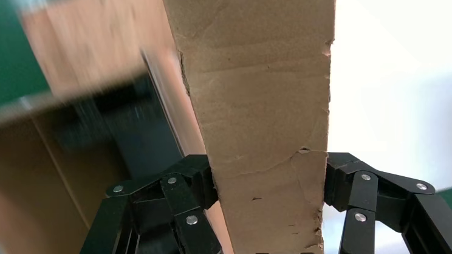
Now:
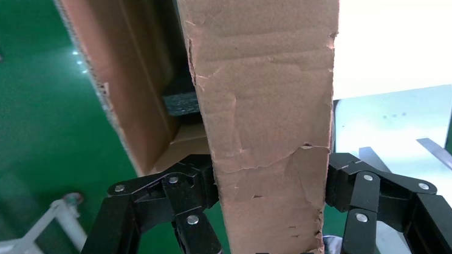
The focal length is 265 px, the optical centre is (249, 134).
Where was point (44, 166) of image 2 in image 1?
out of view
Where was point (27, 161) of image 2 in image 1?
out of view
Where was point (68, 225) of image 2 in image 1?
out of view
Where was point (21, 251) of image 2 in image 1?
out of view
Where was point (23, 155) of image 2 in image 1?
out of view
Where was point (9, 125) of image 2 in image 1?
out of view
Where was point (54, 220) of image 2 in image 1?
out of view
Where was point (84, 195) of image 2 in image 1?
out of view
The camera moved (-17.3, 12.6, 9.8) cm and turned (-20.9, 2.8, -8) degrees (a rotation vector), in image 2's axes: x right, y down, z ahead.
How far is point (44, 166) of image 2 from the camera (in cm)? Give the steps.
Same point in image 1: out of view, so can't triangulate
Depth by eye ≈ 145.1 cm
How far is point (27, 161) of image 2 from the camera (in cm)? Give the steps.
Same point in image 1: out of view, so can't triangulate
Depth by eye ≈ 143.5 cm
